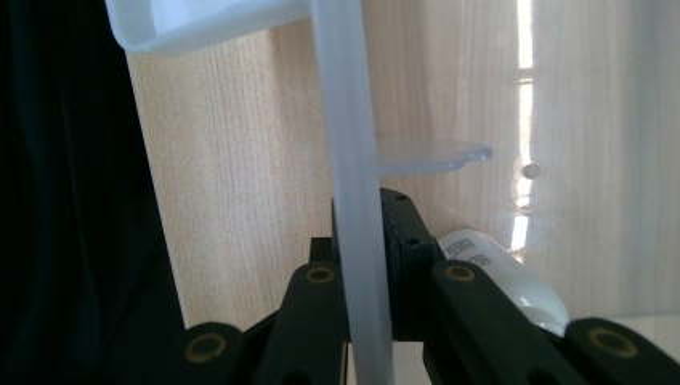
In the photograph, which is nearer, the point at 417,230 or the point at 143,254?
the point at 417,230

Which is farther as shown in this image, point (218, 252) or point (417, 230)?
point (218, 252)

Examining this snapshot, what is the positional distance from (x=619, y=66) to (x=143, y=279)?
261mm

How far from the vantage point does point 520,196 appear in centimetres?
14.6

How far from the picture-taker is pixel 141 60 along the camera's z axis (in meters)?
0.14

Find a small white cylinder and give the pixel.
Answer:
(502, 278)

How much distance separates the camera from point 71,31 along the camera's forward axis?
151mm

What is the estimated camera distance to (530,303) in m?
0.08

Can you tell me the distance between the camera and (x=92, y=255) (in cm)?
18.0

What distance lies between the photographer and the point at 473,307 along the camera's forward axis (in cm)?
6.0

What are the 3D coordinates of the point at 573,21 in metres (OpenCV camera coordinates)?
(0.090, -0.066, 0.132)

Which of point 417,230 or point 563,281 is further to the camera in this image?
point 563,281

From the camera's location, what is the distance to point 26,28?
14.3 cm

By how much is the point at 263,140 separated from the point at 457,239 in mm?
85

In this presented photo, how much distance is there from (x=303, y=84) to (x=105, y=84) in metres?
0.10

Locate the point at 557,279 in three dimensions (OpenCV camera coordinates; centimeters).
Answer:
(9.7, 3.8, 15.3)

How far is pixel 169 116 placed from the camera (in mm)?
142

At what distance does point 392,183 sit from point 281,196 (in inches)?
1.84
